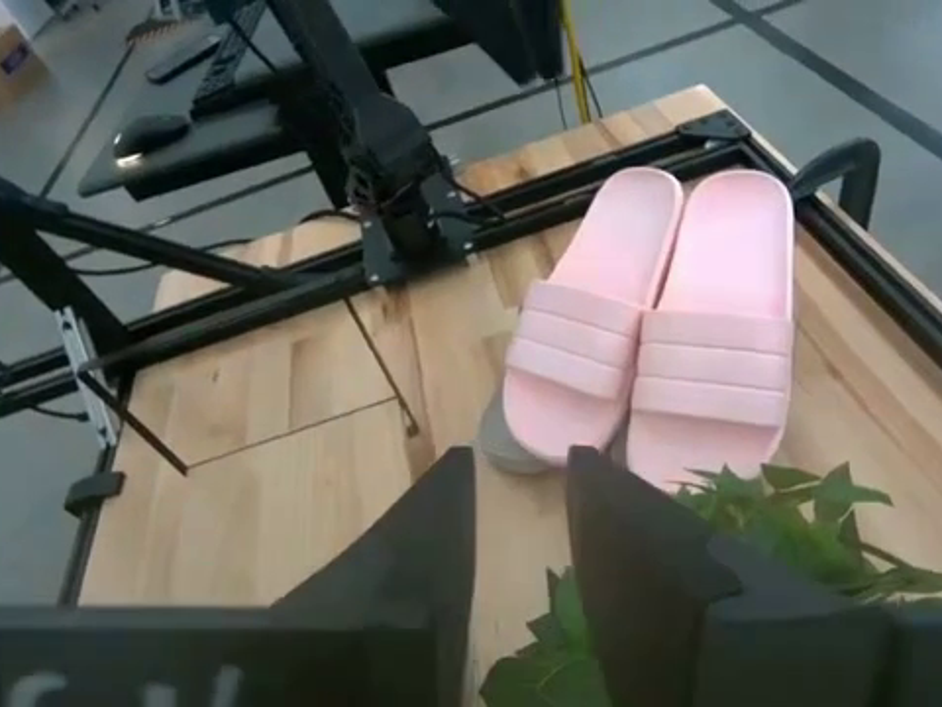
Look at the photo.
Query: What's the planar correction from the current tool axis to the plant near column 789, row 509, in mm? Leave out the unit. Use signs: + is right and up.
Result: [138, -112]
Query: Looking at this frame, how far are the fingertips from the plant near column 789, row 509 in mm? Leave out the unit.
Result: 235
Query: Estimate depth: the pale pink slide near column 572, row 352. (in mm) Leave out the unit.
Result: 456
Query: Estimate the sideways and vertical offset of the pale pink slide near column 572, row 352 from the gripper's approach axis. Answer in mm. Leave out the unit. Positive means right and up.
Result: [63, -100]
